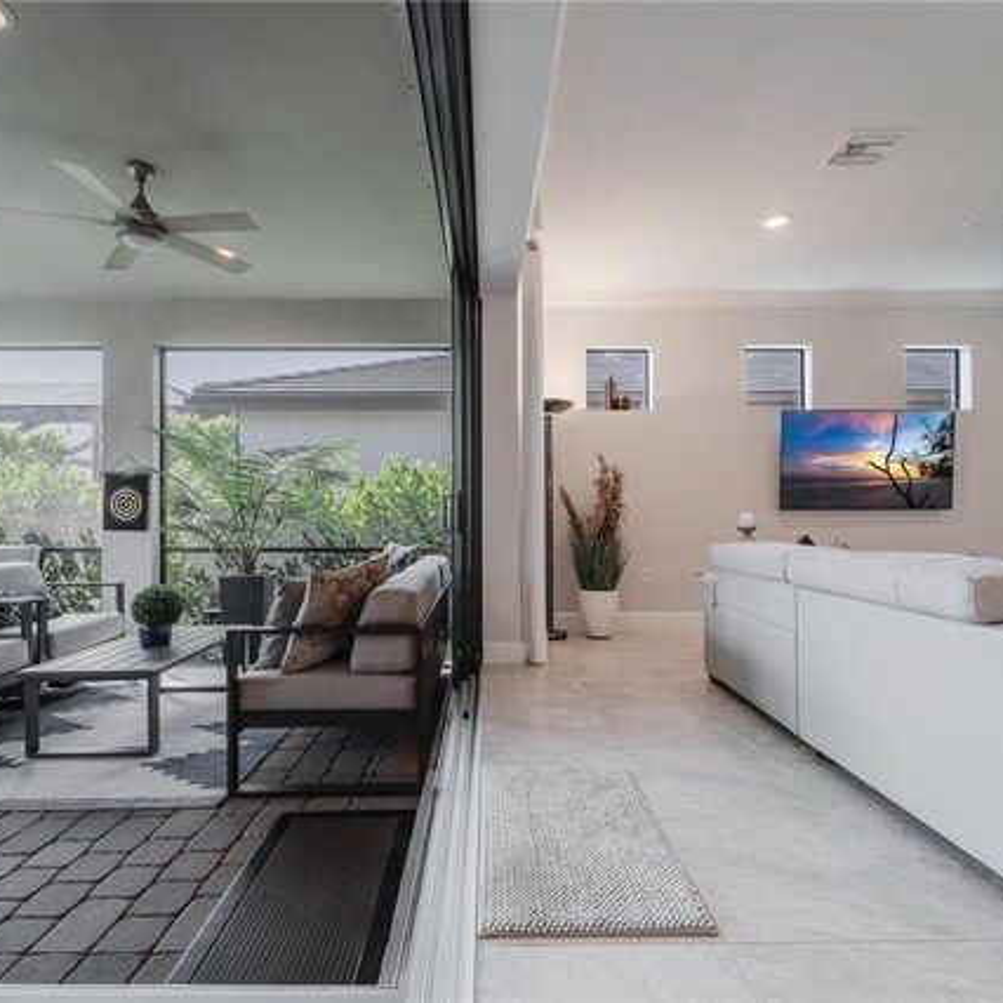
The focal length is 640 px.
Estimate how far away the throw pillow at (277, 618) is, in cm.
269.3
